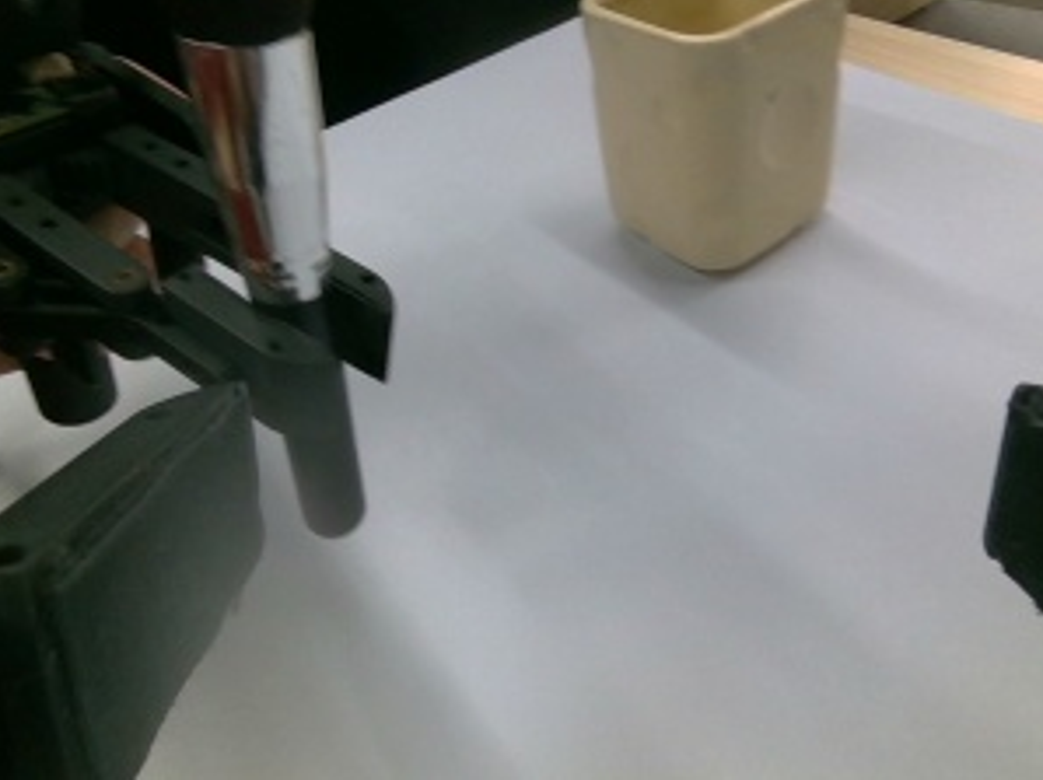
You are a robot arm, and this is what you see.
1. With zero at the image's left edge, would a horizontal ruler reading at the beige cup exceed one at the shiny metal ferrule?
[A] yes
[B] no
[A]
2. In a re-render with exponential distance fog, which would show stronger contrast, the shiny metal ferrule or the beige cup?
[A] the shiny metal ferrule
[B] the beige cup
[A]
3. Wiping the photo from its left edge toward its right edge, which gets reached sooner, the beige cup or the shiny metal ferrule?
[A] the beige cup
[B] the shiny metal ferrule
[B]
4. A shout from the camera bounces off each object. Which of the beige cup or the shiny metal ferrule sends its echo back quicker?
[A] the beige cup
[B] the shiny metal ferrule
[B]
